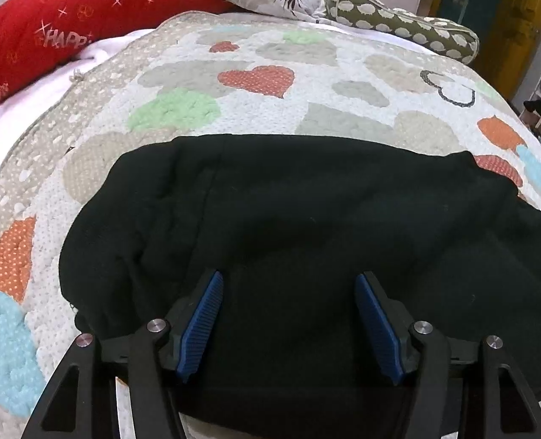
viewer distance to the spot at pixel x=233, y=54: 325 mm
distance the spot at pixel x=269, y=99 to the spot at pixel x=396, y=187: 162 mm
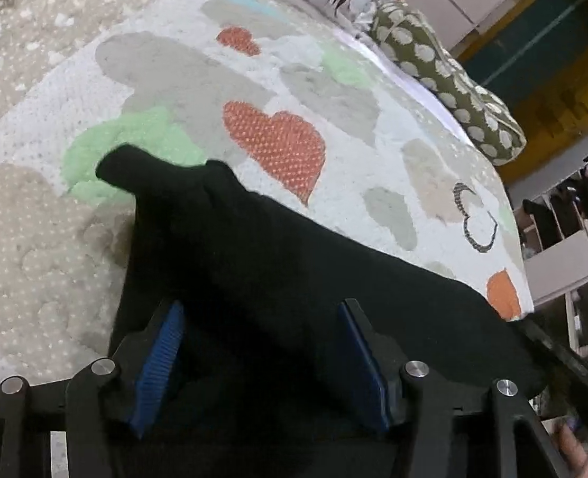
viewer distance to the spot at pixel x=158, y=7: 236 mm
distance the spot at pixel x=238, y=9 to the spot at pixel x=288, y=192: 250 mm
